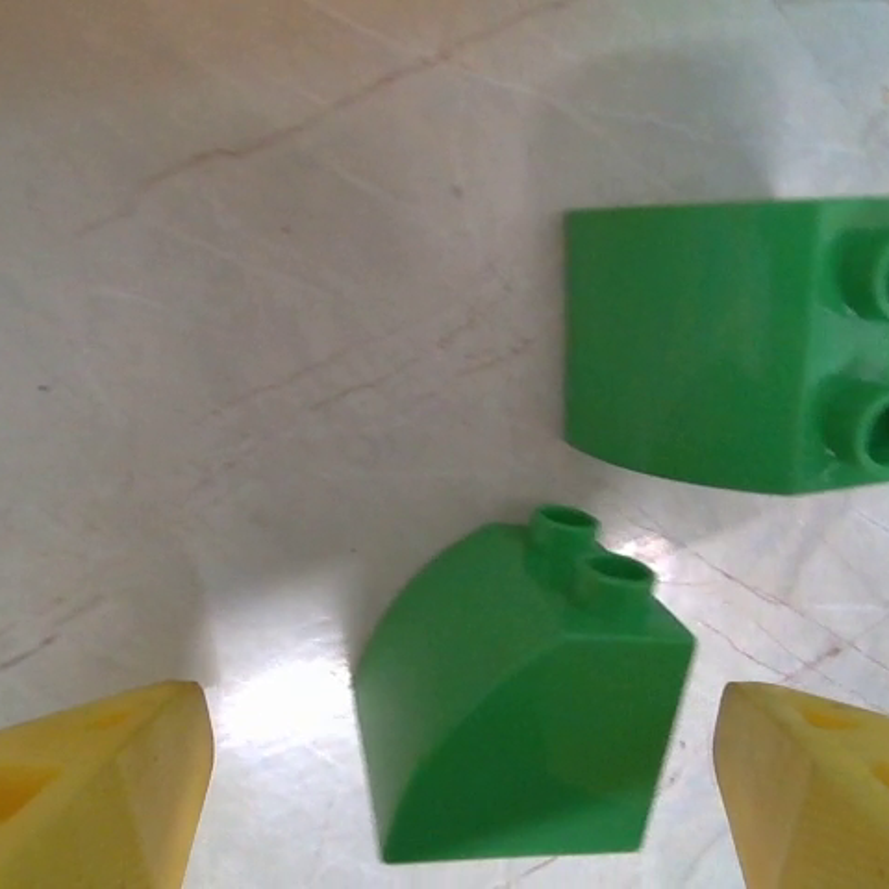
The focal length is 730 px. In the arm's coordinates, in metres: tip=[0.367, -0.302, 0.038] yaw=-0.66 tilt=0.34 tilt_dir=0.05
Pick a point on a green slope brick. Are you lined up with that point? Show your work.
Green slope brick: at (525, 712)
Spot straight below the gripper: (464, 722)
Error right in the image ≈ 0.003 m
Error up in the image ≈ 0.011 m
Image right, in the arm's axes = (cos(yaw), sin(yaw)) = (cos(-0.66), sin(-0.66)) = (0.790, -0.613)
Image up, in the arm's axes = (-sin(yaw), cos(yaw)) = (0.613, 0.790)
Move = error right × image right + error up × image up = 0.003 × (0.790, -0.613) + 0.011 × (0.613, 0.790) = (0.009, 0.007) m
Target = tip + move = (0.367, -0.302) + (0.009, 0.007) = (0.376, -0.295) m
Distance to move = √(0.009² + 0.007²) = 0.011 m
Lined up (within 0.02 m)? 0.011 < 0.02, so yes
